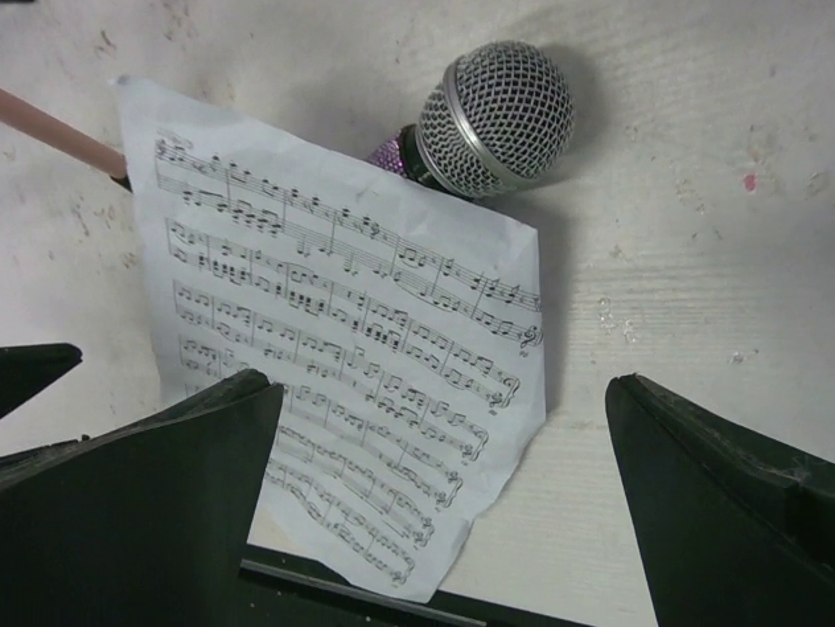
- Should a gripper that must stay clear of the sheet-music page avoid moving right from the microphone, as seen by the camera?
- no
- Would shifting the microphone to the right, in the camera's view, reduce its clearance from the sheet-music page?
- no
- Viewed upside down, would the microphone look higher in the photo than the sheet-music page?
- no
